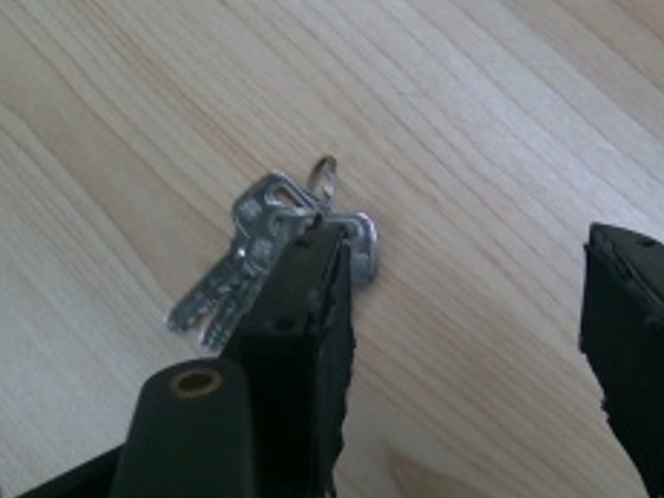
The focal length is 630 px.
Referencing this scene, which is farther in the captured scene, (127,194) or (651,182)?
(127,194)

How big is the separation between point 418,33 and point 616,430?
0.125 meters

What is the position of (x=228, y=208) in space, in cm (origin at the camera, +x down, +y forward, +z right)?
(-1.1, 18.1, -2.8)

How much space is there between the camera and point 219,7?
188mm

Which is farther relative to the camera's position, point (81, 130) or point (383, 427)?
point (81, 130)

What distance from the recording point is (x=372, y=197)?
172 millimetres

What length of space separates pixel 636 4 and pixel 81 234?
169 mm

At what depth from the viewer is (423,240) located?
167 mm

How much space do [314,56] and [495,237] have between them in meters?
0.073

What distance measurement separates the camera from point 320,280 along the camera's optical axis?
0.279 feet

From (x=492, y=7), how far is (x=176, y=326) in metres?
0.125

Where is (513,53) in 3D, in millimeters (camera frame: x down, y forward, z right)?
(-54, 167, 50)

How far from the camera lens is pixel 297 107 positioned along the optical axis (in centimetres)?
17.9

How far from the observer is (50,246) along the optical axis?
192mm

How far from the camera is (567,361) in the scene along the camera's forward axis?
0.156 metres

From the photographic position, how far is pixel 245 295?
17.3 cm

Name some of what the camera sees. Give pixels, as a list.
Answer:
- keys (271, 251)

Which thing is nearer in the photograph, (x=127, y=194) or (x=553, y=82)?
(x=553, y=82)
